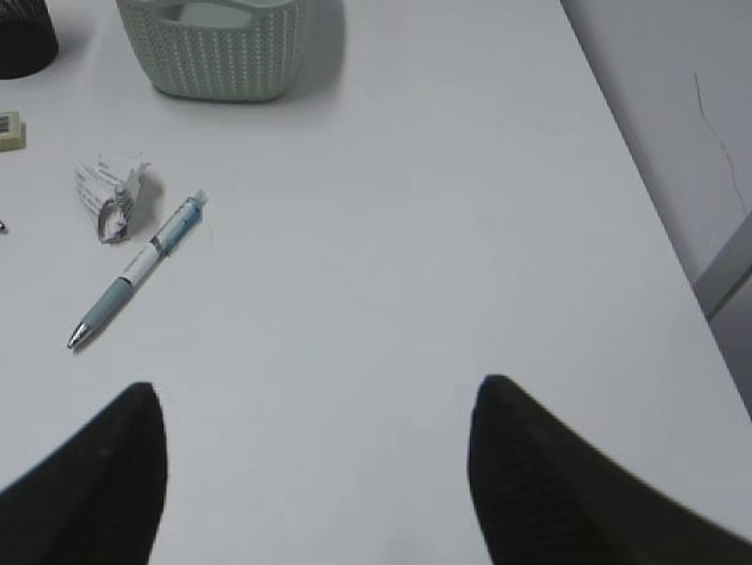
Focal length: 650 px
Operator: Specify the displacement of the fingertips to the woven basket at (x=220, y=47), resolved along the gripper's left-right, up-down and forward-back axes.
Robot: Left by 2.7 in, up by 1.5 in, forward by 16.7 in
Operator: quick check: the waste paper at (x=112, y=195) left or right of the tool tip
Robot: Left
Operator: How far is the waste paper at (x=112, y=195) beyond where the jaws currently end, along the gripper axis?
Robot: 12.7 in
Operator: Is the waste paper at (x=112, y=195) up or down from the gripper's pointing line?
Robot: Down
